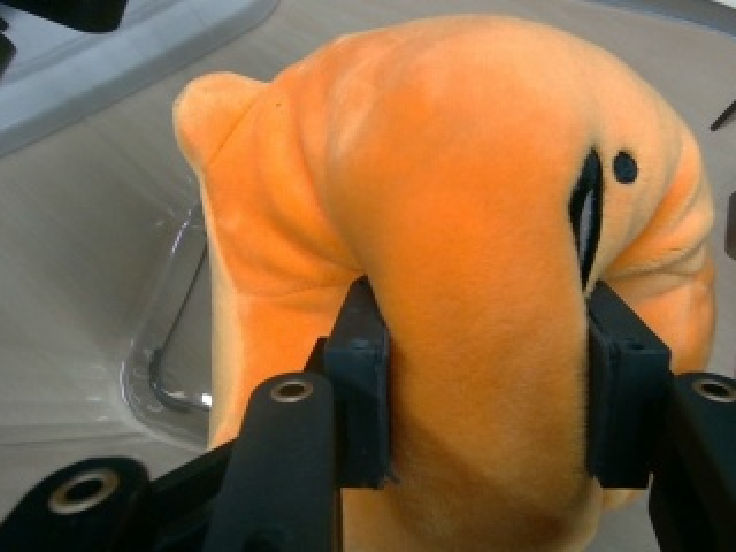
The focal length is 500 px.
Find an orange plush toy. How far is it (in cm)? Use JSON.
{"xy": [461, 162], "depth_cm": 7.1}
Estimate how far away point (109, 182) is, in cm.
25.5
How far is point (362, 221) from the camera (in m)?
0.081
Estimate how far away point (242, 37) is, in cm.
28.3
